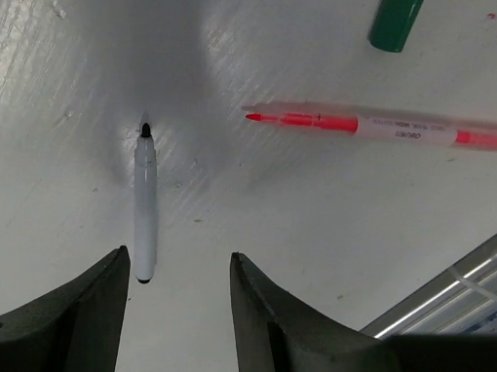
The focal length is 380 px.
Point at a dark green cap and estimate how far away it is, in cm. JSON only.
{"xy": [401, 11], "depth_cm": 13.0}
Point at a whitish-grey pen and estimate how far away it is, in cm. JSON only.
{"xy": [144, 206], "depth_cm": 17.6}
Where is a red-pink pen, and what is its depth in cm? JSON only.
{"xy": [371, 128], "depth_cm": 15.7}
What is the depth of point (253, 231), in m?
0.196
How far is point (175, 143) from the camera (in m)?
0.158
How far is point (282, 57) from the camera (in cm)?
14.1
